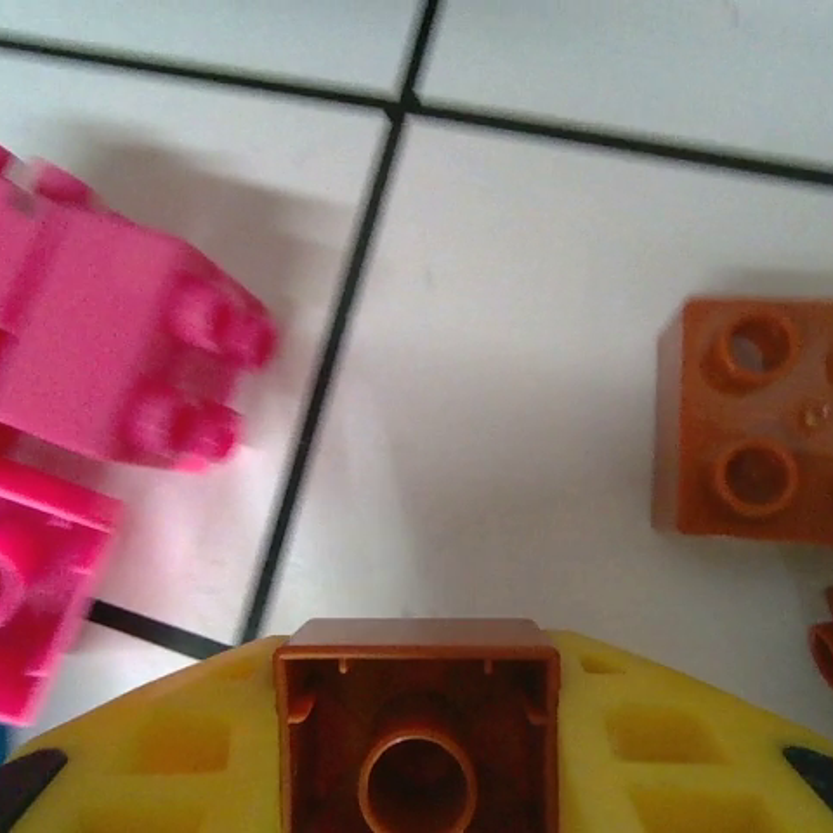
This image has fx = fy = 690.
Before approaching the orange-brown brick @ (x=804, y=408), the arm must first move 1.9 inches to the right and 1.4 inches up.
